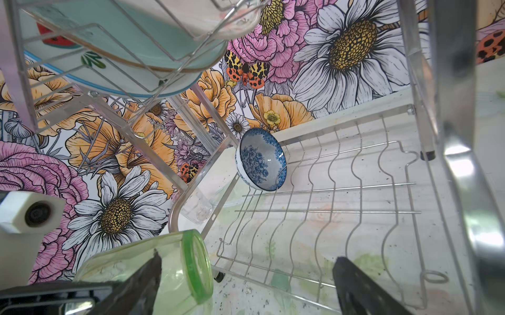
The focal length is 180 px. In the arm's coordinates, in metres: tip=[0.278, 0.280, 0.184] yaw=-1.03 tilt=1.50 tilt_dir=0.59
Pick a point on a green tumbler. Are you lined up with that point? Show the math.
Green tumbler: at (191, 267)
Going straight down, the gripper lands: below the picture
Gap right in the picture: about -0.074 m
Gap up in the picture: about 0.035 m
Picture right, in the arm's axes = (cos(yaw), sin(yaw)) = (cos(-1.03), sin(-1.03)) = (0.515, -0.857)
Picture up, in the arm's axes = (-sin(yaw), cos(yaw)) = (0.857, 0.515)
Move = gap right * picture right + gap up * picture up = -0.074 * (0.515, -0.857) + 0.035 * (0.857, 0.515) = (-0.008, 0.081) m
New position = tip + move = (0.278, 0.280) + (-0.008, 0.081) = (0.270, 0.361) m
Distance to move = sqrt((-0.008)^2 + 0.081^2) = 0.081 m
Lined up (within 0.02 m)? 0.081 >= 0.02, so no
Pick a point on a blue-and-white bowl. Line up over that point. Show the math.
Blue-and-white bowl: at (261, 160)
Going straight down, the gripper lands: below the picture
Gap right in the picture: about -0.026 m
Gap up in the picture: about 0.278 m
Picture right, in the arm's axes = (cos(yaw), sin(yaw)) = (cos(-1.03), sin(-1.03)) = (0.515, -0.857)
Picture up, in the arm's axes = (-sin(yaw), cos(yaw)) = (0.857, 0.515)
Move = gap right * picture right + gap up * picture up = -0.026 * (0.515, -0.857) + 0.278 * (0.857, 0.515) = (0.225, 0.165) m
New position = tip + move = (0.278, 0.280) + (0.225, 0.165) = (0.503, 0.445) m
Distance to move = sqrt(0.225^2 + 0.165^2) = 0.279 m
Already lined up (within 0.02 m)? 0.279 >= 0.02, so no
